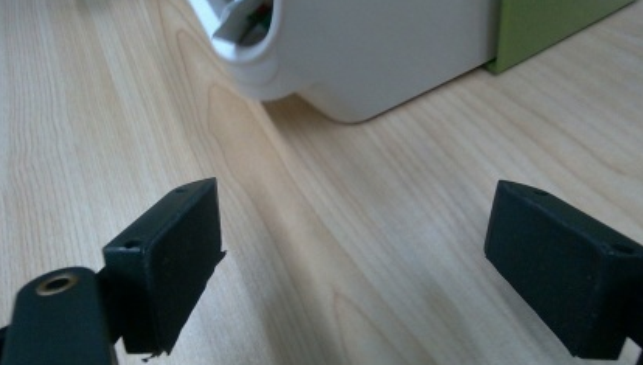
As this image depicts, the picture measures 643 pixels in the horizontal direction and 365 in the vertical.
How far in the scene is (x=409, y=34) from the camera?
0.416ft

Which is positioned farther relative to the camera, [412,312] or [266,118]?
[266,118]

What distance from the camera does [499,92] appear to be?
0.551ft

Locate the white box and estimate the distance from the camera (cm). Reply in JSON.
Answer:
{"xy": [379, 50], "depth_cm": 12.5}

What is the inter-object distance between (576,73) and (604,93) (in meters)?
0.017

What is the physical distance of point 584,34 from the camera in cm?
18.8

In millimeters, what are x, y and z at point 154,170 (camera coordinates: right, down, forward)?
(-76, -6, 151)

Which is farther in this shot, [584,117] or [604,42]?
[604,42]

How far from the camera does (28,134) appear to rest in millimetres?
167

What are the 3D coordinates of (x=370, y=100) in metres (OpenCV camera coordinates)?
(0.021, -0.036, 0.147)

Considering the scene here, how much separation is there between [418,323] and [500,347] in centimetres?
2.6

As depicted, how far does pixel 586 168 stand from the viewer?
0.143 metres

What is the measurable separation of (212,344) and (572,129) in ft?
0.576

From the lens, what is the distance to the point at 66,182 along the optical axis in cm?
15.0

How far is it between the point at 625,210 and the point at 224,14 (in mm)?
162

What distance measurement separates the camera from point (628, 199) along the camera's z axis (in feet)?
0.440

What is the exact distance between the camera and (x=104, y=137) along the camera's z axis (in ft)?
0.536

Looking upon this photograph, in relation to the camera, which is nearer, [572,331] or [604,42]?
[572,331]
